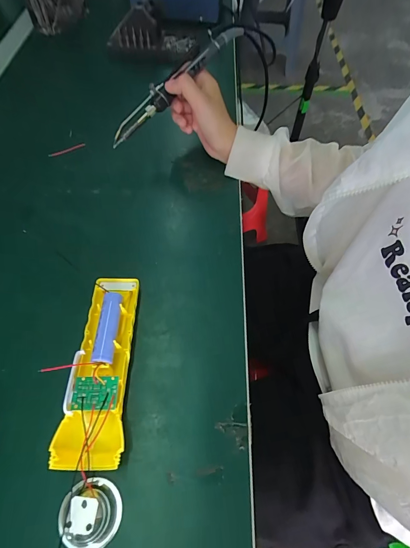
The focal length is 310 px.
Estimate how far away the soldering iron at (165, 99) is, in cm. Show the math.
Edge pixels: (113, 147), (238, 26)
True size across the line of sight ≈ 21.2 cm
Apparent size = √((238 − 113)² + (147 − 26)²) = 174 px
Depth = focal length × true size / apparent size = 310 × 21.2 / 174 = 37.8 cm
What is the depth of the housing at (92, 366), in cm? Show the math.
Edge pixels: (103, 279), (85, 471)
True size across the line of sight ≈ 16.9 cm
Apparent size = √((103 − 85)² + (471 − 279)²) = 193 px
Depth = focal length × true size / apparent size = 310 × 16.9 / 193 = 27.1 cm
